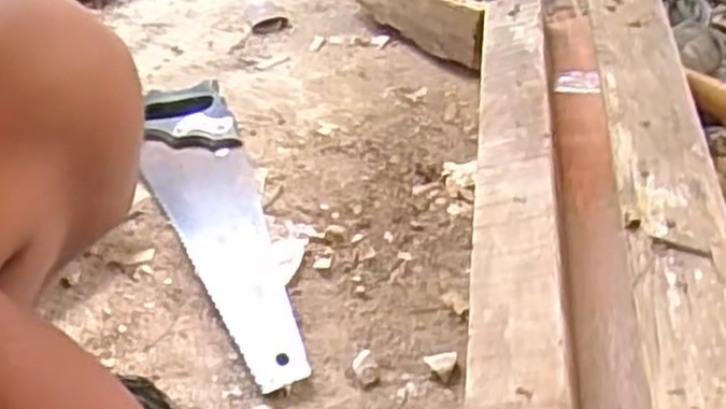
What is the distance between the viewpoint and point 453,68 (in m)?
1.036

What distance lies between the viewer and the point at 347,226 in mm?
795

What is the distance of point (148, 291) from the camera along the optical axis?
74.9 centimetres

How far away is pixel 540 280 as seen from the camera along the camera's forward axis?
1.926 feet

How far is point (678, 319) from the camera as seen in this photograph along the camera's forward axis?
1.728ft

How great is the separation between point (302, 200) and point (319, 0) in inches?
21.28

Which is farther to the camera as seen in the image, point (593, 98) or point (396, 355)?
point (593, 98)

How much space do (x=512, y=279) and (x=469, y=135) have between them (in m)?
0.336

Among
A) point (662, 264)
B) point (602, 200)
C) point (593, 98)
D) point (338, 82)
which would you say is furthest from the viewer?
point (338, 82)

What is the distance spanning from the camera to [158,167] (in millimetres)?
919

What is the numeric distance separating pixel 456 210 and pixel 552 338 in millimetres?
280

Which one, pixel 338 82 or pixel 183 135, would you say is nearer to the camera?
pixel 183 135

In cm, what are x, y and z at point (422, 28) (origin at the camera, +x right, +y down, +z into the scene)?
(7.7, -23.0, 108.3)

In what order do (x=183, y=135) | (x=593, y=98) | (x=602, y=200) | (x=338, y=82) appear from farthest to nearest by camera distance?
(x=338, y=82) → (x=183, y=135) → (x=593, y=98) → (x=602, y=200)

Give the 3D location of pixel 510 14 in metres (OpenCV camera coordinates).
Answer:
(0.166, -0.213, 0.928)

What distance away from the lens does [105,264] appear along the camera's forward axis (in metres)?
0.784

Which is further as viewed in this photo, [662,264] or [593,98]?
[593,98]

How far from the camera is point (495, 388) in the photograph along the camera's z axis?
0.527 meters

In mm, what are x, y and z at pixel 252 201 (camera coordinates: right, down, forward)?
(-113, -3, 844)

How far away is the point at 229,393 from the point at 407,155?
348 millimetres

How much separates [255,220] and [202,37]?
1.591ft

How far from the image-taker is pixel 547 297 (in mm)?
574

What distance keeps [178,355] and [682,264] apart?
1.304 feet
